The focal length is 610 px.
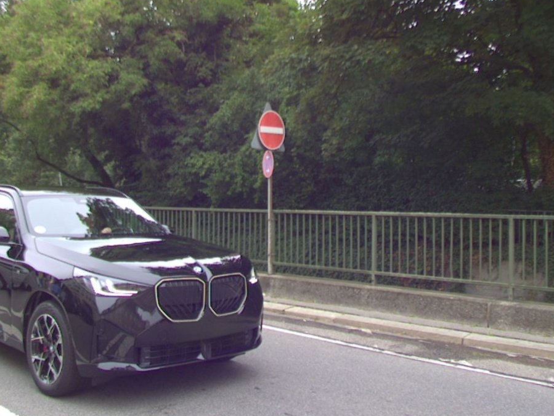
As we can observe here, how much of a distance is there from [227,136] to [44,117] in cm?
523

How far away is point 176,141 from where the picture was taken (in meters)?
19.2

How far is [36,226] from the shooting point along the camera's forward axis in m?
5.46

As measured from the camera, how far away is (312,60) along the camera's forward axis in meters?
11.3

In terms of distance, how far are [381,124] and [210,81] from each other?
6801mm

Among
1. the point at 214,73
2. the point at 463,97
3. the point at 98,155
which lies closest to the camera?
the point at 463,97

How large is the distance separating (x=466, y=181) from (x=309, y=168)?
4.04 m

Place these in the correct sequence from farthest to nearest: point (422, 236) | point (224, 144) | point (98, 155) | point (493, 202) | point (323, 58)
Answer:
point (98, 155), point (224, 144), point (422, 236), point (493, 202), point (323, 58)

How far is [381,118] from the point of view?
15573 millimetres

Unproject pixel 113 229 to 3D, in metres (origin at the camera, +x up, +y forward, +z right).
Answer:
(-0.23, 6.58, -1.79)

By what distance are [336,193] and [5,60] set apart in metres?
12.9

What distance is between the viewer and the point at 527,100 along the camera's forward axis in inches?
440

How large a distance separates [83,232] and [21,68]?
12483 millimetres

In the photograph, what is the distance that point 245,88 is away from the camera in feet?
53.6

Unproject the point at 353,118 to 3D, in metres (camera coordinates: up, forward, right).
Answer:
(1.94, 13.77, 1.68)

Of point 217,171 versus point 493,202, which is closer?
point 493,202

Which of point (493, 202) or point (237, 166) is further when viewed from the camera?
point (237, 166)

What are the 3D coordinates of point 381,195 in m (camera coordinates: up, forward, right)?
(0.32, 15.56, 2.58)

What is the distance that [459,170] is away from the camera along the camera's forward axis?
14853 millimetres

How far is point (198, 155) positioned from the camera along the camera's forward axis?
733 inches

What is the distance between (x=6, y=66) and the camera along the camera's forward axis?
21203 mm

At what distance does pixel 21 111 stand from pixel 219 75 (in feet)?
22.7
